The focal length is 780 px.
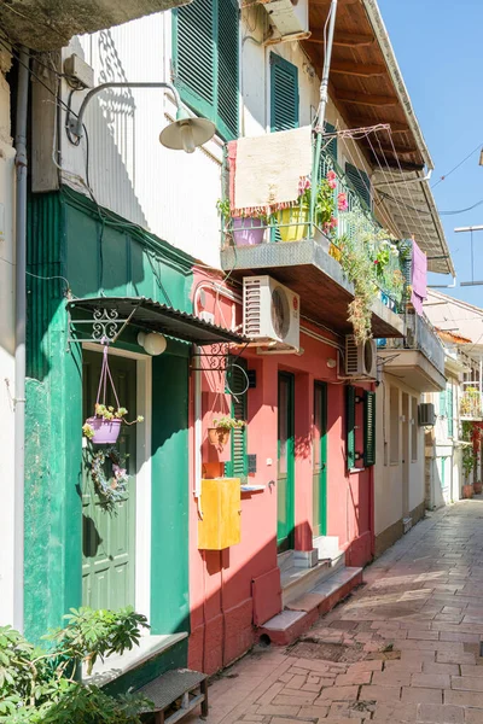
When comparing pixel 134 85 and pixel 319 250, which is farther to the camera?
pixel 319 250

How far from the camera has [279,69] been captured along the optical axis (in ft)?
29.8

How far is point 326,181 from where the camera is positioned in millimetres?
7730

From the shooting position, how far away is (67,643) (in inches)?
168

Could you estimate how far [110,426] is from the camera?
4.89m

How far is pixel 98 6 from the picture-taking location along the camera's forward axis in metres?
4.14

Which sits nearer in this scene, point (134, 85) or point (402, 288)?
point (134, 85)

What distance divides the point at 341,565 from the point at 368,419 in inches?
122

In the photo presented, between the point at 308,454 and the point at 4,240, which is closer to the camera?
the point at 4,240

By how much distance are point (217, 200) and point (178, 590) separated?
357cm

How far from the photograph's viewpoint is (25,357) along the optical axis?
4.71 metres

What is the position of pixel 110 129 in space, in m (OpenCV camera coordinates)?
(-0.92, -1.64, 5.50)

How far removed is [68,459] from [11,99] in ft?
7.16

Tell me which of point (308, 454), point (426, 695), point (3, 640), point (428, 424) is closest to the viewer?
point (3, 640)

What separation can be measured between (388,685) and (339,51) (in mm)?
7631

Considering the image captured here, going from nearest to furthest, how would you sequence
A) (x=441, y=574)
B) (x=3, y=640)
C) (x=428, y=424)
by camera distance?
(x=3, y=640) < (x=441, y=574) < (x=428, y=424)

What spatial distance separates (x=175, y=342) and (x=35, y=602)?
243cm

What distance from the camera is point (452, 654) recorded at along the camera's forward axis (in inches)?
307

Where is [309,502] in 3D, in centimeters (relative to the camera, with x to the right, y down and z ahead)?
(90, 185, 1026)

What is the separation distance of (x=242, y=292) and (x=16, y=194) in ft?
11.7

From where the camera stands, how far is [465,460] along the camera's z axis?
30484mm

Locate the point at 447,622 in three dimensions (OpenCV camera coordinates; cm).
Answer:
(243, 307, 917)

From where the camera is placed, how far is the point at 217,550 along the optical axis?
712 centimetres
